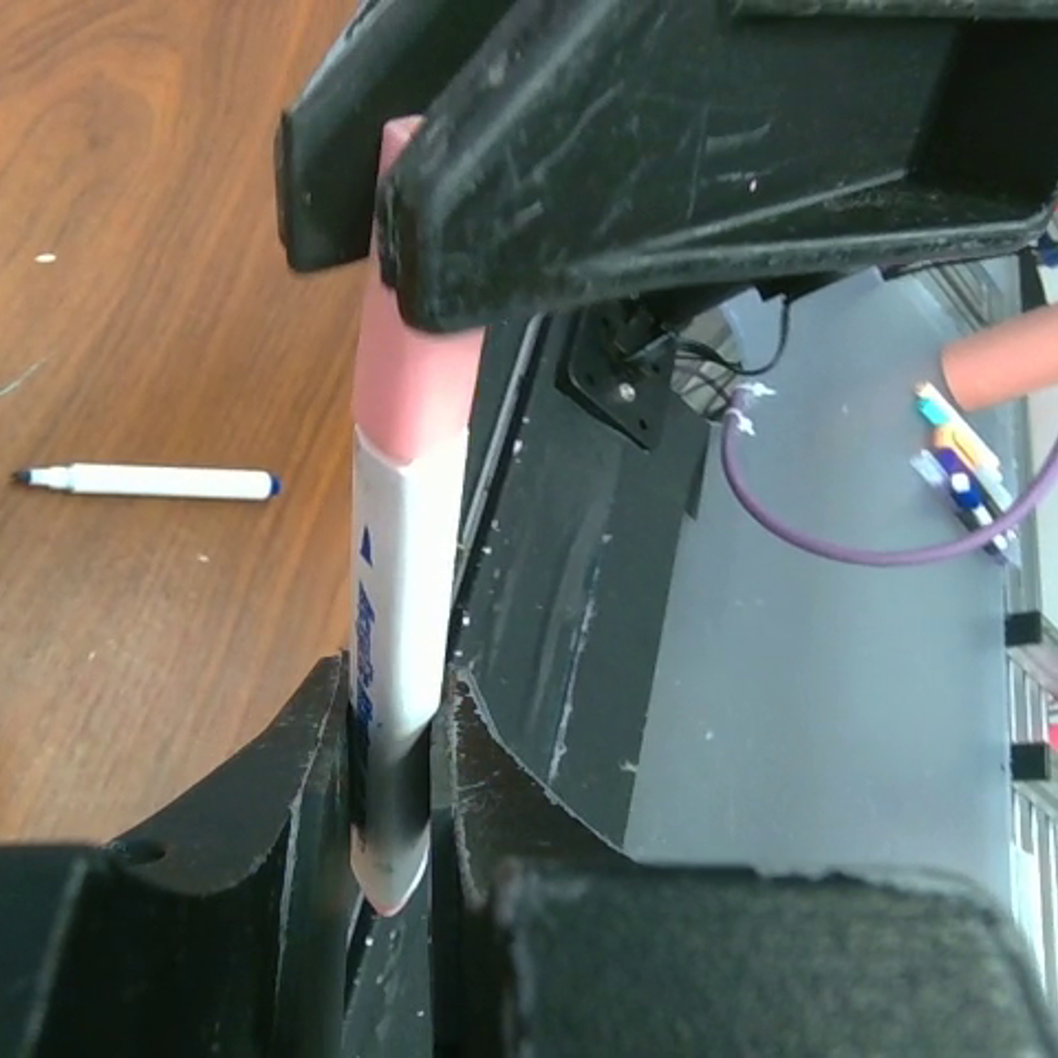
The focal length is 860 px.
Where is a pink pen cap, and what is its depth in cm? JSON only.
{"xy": [415, 380], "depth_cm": 8.3}
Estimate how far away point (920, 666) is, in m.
0.588
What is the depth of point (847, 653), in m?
0.532
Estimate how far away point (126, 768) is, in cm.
26.0
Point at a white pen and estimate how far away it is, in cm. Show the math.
Position in the image: (91, 479)
Edge pixels: (14, 476), (278, 486)
Apparent span = √((278 − 14)² + (486 − 476)²) = 264 px
Real span ≈ 8.5 cm
Depth = focal length × real span / apparent span = 860 × 8.5 / 264 = 27.7 cm
